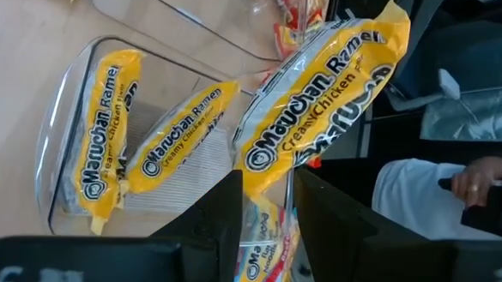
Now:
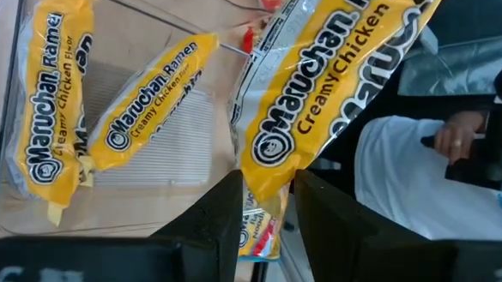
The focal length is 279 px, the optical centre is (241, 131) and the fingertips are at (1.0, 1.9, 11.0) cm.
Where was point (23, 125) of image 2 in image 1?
[81, 152]
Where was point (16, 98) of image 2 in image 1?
[76, 130]
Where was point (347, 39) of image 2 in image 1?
[325, 93]
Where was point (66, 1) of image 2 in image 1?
[122, 57]
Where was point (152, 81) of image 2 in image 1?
[182, 120]
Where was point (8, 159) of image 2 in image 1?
[64, 178]
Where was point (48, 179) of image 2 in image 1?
[95, 197]
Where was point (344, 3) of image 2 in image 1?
[325, 69]
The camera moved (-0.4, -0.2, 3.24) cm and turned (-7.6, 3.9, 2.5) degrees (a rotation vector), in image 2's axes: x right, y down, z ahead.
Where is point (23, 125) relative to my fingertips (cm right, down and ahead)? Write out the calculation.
Same point in image 1: (81, 152)
Lens distortion: small
With the camera's turn undone = (81, 152) rotated by (7.6, -3.9, -2.5) degrees = (56, 123)
Parallax in x = 56 - 23 = 33 px
Pixels from centre = 56 - 241 = -185 px
Depth = (focal length * move right - pixels from centre * move ahead) / parallax = (279 * (-0.4) - (-185) * 3.24) / 33 = (-111.6 - (-599.4)) / 33 = 487.8 / 33 = 14.8 cm
Right of the camera ~ -11.8 cm
Down from the camera ~ -0.3 cm
From the fingertips = (right, down, depth) - fingertips = (-11.8, -0.3, 14.8) - (1.0, 1.9, 11.0) = (-12.8, -2.2, 3.8) cm
Between the fingers? no
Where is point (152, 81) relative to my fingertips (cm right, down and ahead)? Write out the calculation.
Same point in image 1: (182, 120)
Lens distortion: small
With the camera's turn undone = (182, 120) rotated by (7.6, -3.9, -2.5) degrees = (160, 85)
Parallax in x = 160 - 152 = 8 px, too small to triangulate
Estimated depth ~ 20.1 cm
Right of the camera = (x - centre x) * depth / focal length = (152 - 241) * 20.1 / 279 = -6.4 cm
Down from the camera = (y - centre y) * depth / focal length = (81 - 131) * 20.1 / 279 = -3.6 cm
From the fingertips = (right, down, depth) - fingertips = (-6.4, -3.6, 20.1) - (1.0, 1.9, 11.0) = (-7.4, -5.5, 9.1) cm
Between the fingers? no
